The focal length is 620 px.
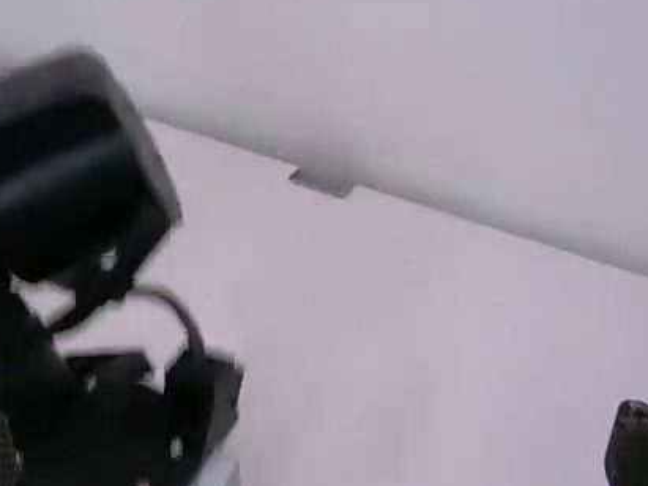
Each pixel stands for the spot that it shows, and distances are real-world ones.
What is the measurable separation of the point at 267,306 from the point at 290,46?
0.27 meters

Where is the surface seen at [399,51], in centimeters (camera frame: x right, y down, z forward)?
(6.9, -17.6, 56.3)

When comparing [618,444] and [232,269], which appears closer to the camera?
[618,444]

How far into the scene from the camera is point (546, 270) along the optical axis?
0.55 meters

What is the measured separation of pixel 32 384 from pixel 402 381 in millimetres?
273

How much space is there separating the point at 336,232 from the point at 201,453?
37.2 cm

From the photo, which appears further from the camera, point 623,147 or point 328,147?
point 328,147

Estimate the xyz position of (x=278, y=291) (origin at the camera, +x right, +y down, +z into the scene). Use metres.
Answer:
(-0.037, 0.039, 0.504)

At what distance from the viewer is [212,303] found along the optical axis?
487 millimetres

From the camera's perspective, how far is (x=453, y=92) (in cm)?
56.2

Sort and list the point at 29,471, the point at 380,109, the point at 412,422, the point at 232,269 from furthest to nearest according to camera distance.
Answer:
the point at 380,109, the point at 232,269, the point at 412,422, the point at 29,471

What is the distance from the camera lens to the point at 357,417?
415 mm

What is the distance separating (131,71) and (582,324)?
0.56 meters

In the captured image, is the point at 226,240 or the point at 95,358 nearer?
the point at 95,358

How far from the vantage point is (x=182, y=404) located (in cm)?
22.2

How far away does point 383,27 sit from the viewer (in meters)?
0.56

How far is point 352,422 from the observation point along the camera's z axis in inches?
16.23

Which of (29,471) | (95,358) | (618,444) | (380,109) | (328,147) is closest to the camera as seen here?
(618,444)

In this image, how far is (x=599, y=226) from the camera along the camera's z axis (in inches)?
22.45

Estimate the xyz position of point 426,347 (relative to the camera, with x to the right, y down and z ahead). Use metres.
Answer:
(0.076, 0.077, 0.467)

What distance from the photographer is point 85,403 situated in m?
0.24

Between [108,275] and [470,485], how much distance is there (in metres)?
0.27

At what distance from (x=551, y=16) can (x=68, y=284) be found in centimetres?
43.3
